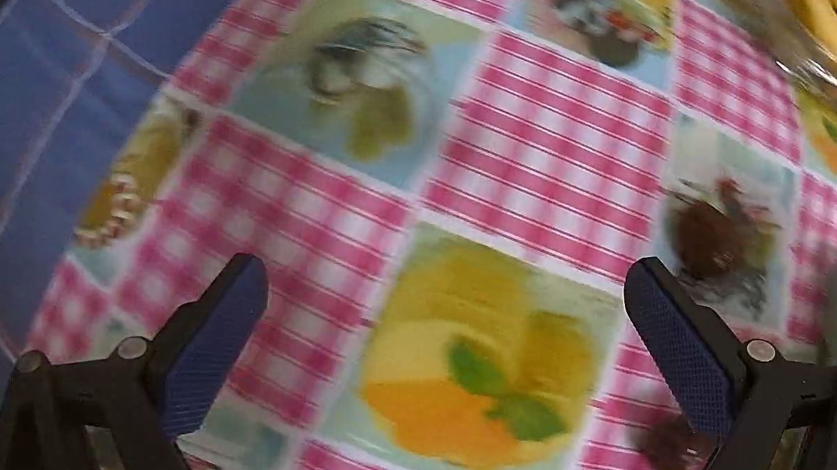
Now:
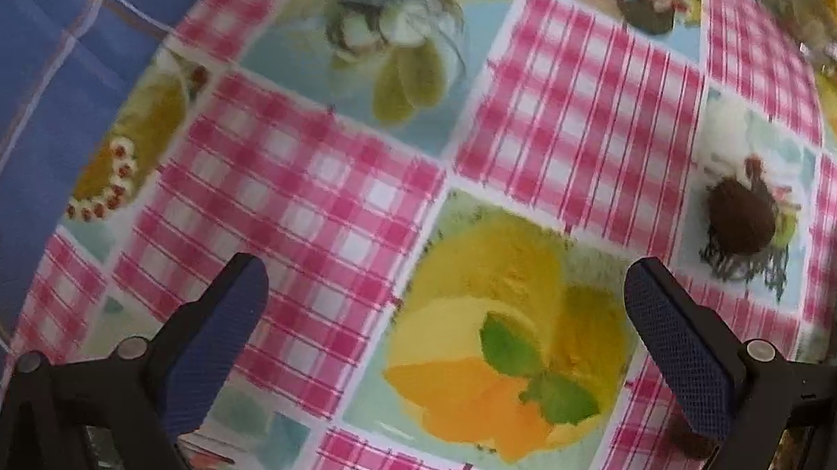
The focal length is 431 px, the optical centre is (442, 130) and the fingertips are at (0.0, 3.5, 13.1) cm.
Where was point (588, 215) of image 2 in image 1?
[553, 243]
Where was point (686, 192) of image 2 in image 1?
[656, 218]
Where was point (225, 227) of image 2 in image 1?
[215, 255]
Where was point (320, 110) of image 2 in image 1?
[300, 149]
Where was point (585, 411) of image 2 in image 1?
[553, 429]
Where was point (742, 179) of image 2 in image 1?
[714, 202]
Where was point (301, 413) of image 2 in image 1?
[283, 425]
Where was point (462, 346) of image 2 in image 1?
[430, 367]
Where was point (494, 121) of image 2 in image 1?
[461, 156]
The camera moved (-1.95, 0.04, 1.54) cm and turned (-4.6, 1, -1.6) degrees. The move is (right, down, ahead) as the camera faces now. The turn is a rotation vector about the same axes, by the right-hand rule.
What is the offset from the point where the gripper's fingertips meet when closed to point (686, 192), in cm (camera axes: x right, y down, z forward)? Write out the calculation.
Match in image 1: (656, 218)
Lens distortion: too large to triangulate
Depth ≈ 20.5 cm
Right of the camera ≈ 13.3 cm
Down from the camera ≈ 3.4 cm
From the fingertips = (right, down, depth) − fingertips = (13.3, 3.4, 20.5) − (0.0, 3.5, 13.1) = (13.3, -0.1, 7.4) cm
Between the fingers? no
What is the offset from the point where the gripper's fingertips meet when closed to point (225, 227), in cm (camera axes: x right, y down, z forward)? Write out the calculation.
Match in image 1: (215, 255)
Lens distortion: too large to triangulate
Depth ≈ 16.9 cm
Right of the camera ≈ -9.5 cm
Down from the camera ≈ 4.3 cm
From the fingertips = (right, down, depth) − fingertips = (-9.5, 4.3, 16.9) − (0.0, 3.5, 13.1) = (-9.5, 0.8, 3.8) cm
Between the fingers? no
